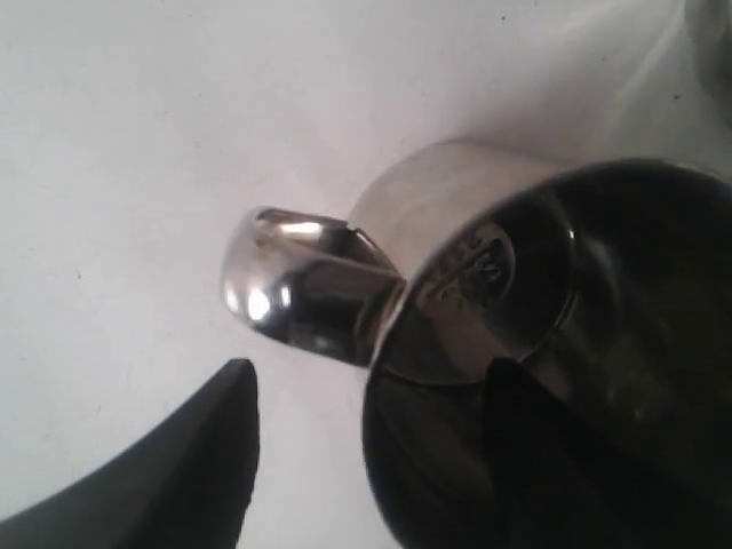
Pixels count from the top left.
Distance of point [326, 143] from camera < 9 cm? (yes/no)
no
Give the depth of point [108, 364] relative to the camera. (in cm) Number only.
15.2
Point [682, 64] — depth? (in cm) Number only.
16.3
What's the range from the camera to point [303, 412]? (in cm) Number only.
16.5
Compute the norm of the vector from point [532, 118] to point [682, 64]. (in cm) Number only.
4.7
